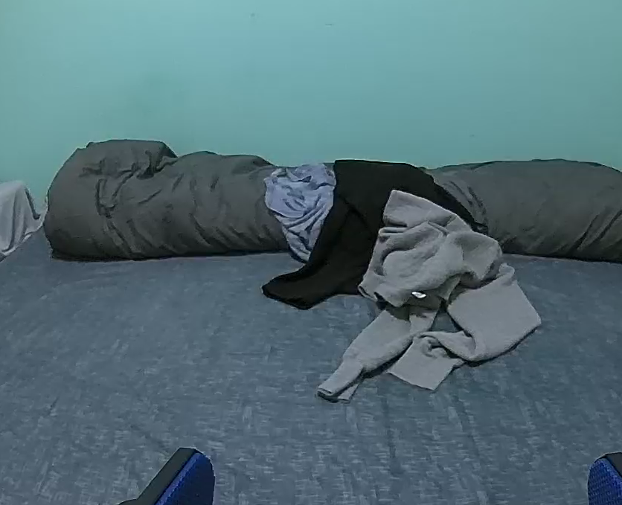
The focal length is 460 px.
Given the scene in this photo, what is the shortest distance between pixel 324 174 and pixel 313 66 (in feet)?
1.324

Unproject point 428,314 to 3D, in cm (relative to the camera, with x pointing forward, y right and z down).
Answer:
(79.9, 21.1, 11.1)

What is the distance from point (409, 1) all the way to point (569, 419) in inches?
46.26

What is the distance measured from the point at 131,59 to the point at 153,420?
1137 millimetres

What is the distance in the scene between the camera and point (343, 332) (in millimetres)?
771

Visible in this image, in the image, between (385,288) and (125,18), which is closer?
(385,288)

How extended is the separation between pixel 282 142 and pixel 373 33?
0.419 metres

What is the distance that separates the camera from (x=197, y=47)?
4.125 feet

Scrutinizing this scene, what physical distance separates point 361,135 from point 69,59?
3.278 feet

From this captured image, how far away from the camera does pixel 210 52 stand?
1.262 meters

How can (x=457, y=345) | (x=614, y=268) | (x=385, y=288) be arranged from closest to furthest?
(x=457, y=345)
(x=385, y=288)
(x=614, y=268)

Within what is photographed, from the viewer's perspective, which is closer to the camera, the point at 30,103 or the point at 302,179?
the point at 302,179

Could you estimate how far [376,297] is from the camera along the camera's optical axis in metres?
0.856

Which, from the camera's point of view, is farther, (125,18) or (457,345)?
(125,18)

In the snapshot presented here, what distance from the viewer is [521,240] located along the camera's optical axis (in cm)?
101.6

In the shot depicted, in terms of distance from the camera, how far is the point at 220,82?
129.4cm

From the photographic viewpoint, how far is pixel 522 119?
1.281 meters

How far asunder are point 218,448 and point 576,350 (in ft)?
2.013

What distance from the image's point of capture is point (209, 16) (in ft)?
4.014

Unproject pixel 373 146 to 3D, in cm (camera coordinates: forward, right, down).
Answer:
(134.6, 17.8, -31.9)

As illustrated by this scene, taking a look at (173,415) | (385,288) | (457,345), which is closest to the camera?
(173,415)

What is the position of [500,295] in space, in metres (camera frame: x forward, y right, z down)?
(0.860, 0.377, 0.082)

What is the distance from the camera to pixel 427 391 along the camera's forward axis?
622 millimetres
